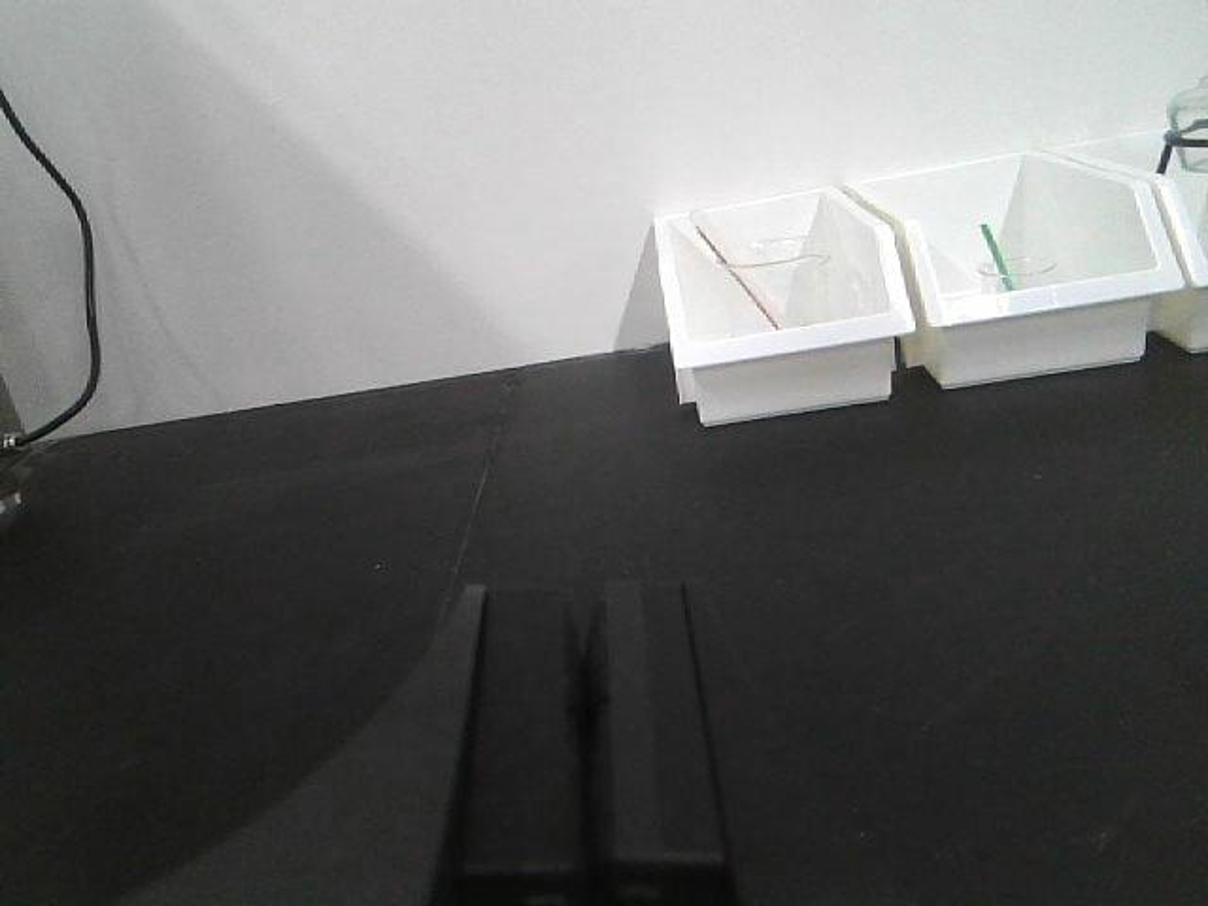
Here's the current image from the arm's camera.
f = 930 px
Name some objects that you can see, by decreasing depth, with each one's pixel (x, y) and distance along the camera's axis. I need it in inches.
1. white plastic bin: [1022, 265]; 30.0 in
2. clear plastic cup: [1022, 272]; 30.0 in
3. clear plastic cup: [789, 282]; 30.0 in
4. white plastic bin: [795, 302]; 28.6 in
5. white plastic bin: [1161, 314]; 24.9 in

